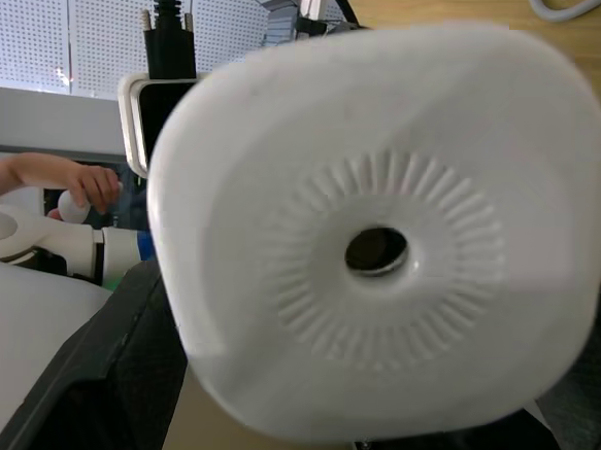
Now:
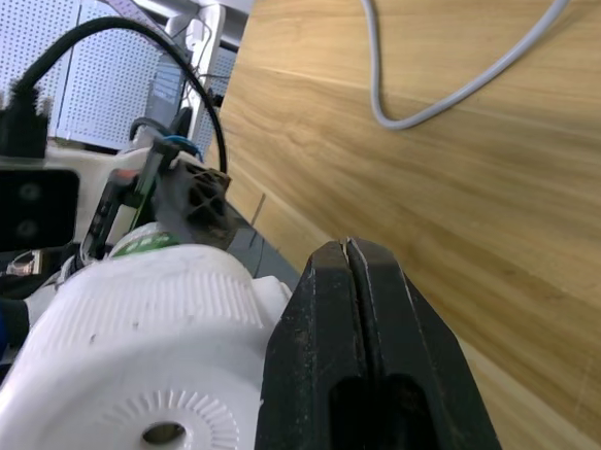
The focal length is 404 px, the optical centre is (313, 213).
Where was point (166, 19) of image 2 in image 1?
out of view
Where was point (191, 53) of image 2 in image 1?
[299, 1]
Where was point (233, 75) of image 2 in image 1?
hidden
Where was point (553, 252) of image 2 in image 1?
out of view
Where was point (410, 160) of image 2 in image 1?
[587, 52]
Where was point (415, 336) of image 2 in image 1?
on the gripper
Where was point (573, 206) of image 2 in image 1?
out of view
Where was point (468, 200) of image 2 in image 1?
out of view
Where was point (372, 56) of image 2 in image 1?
out of view
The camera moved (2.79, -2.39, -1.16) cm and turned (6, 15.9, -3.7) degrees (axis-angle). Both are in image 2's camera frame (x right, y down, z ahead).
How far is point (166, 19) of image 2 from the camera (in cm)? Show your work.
Match in image 1: out of view, so can't triangulate
Estimated depth ≈ 100.8 cm
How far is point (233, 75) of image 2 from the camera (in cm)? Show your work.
Match in image 1: hidden, so can't triangulate
Estimated depth ≈ 65.2 cm
